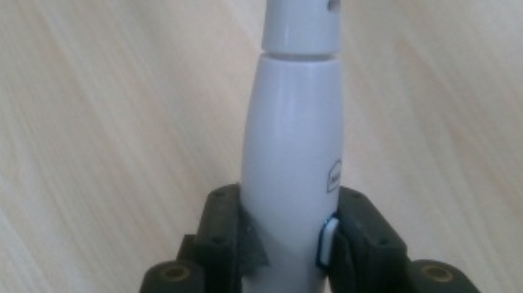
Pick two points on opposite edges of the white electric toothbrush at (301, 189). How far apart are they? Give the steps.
Actual span ≈ 2.3 cm
Opposite edges: (242, 185), (337, 192)
Span in the image = √((337 - 242)² + (192 - 185)²) = 95 px
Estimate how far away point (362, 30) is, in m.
0.18
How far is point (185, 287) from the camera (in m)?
0.07
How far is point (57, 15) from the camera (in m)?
0.17
